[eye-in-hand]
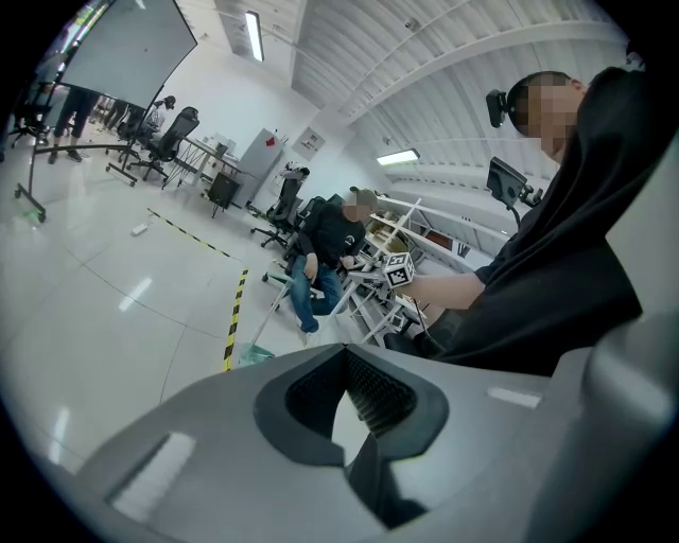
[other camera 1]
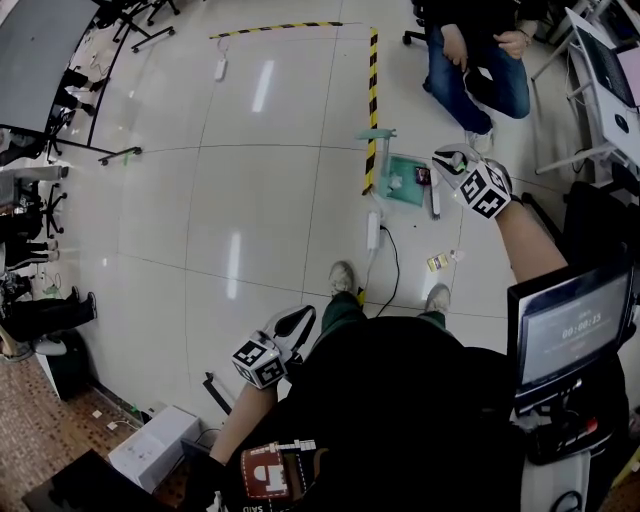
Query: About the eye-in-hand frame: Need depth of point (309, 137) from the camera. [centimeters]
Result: 281 centimeters.
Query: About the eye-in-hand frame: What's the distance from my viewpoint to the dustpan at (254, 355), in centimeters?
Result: 82 centimeters.
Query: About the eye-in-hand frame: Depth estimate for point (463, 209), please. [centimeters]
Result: 240 centimeters.
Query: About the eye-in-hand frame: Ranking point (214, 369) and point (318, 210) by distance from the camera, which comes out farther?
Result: Point (318, 210).
